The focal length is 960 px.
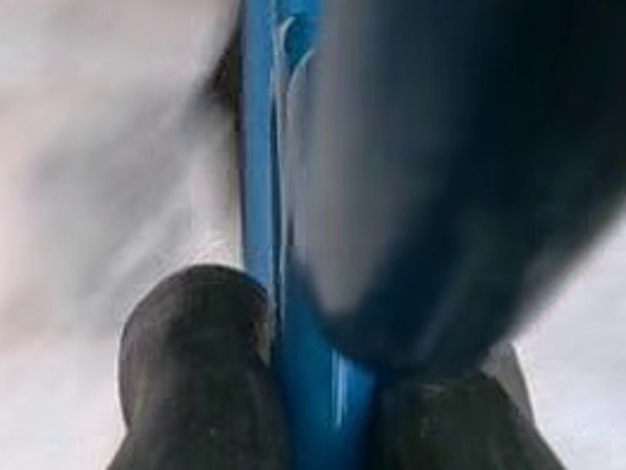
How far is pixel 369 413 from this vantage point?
0.251 feet

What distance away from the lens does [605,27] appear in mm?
65

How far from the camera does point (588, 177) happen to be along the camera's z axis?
77 millimetres

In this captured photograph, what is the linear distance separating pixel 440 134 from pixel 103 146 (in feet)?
2.76

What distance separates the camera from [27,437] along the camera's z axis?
2.583ft

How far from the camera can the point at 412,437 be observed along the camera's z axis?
0.07m

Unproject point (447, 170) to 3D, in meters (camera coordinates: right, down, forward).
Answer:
(0.010, -0.005, 0.077)

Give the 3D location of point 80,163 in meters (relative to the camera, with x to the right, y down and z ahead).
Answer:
(-0.218, -0.066, 0.879)

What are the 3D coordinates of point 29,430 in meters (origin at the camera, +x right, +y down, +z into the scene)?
(-0.242, 0.168, 0.789)

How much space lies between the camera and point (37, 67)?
2.982 ft

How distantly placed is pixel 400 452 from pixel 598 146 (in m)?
0.03

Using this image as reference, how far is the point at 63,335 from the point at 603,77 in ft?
2.62

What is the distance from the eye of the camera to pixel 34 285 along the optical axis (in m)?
0.83

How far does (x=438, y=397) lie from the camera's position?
7.6 centimetres

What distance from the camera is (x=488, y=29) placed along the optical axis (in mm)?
68
